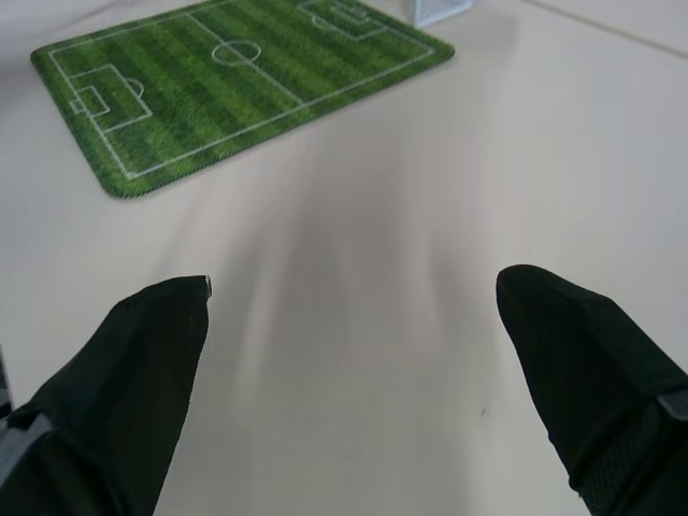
In this picture, how far from the camera is the point at [306, 199]? No need to be exact. Answer in a sentence. -> The point at [306, 199] is at a depth of 0.19 m.
Any idea how far the point at [647, 23] is from the point at [471, 414]? No need to be exact. Answer in a sentence. -> The straight-line distance between the point at [647, 23] and the point at [471, 414] is 0.33 m.
Depth of the point at [55, 173] from the viewer? No need to be exact. Answer in a sentence. -> The point at [55, 173] lies at roughly 0.21 m from the camera.
